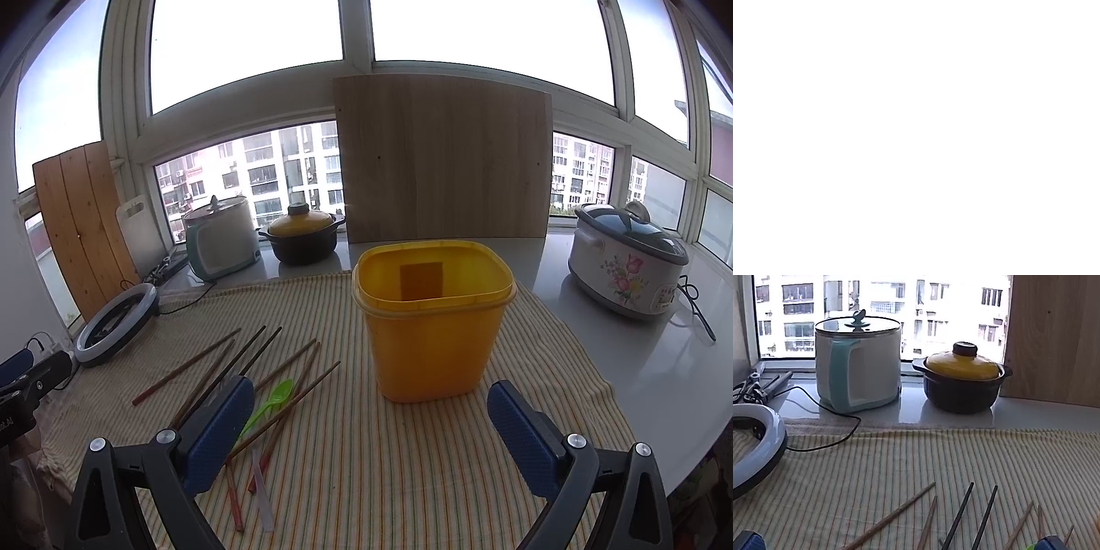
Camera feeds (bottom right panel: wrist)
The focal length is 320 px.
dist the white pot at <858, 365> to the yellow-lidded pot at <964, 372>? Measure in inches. The distance is about 7.5 in.
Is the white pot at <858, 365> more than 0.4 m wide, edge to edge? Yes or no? no
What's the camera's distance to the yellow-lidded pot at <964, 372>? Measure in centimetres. About 56.8 cm.
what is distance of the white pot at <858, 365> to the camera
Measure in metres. 0.538 m from the camera.
